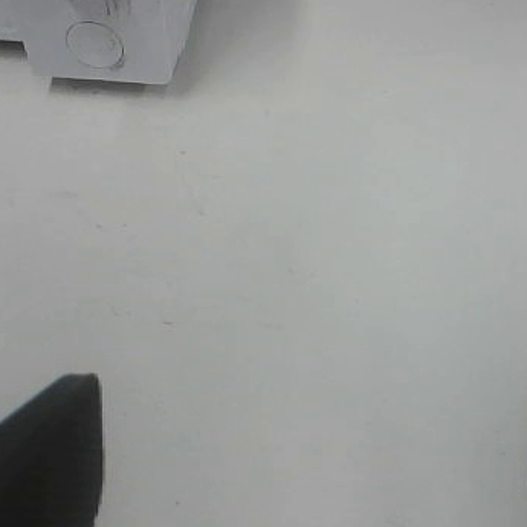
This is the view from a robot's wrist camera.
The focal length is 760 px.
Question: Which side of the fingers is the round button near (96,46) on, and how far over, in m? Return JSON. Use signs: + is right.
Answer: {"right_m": -0.136}

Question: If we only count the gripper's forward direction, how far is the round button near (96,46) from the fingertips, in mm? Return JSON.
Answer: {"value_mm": 405}

